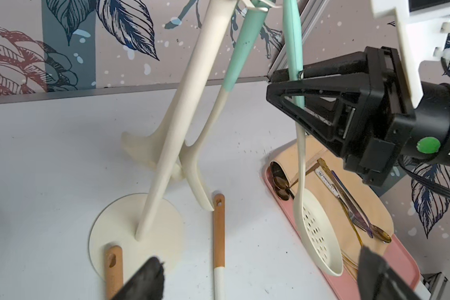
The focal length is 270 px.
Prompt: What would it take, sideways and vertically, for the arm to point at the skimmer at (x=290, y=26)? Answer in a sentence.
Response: To aim the arm at the skimmer at (x=290, y=26), jog it 22 mm right and 52 mm up.

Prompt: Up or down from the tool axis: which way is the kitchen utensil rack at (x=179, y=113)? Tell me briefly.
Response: Move down.

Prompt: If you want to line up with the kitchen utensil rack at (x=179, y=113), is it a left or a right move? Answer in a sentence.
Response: To grasp the kitchen utensil rack at (x=179, y=113), the jaws have to slide left.

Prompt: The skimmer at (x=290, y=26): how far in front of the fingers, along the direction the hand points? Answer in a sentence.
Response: The gripper's remaining advance to be level with the skimmer at (x=290, y=26) is 147 mm.

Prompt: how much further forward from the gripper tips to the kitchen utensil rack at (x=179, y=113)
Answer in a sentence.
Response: The remaining forward travel before the fingers are even with the kitchen utensil rack at (x=179, y=113) is 172 mm.

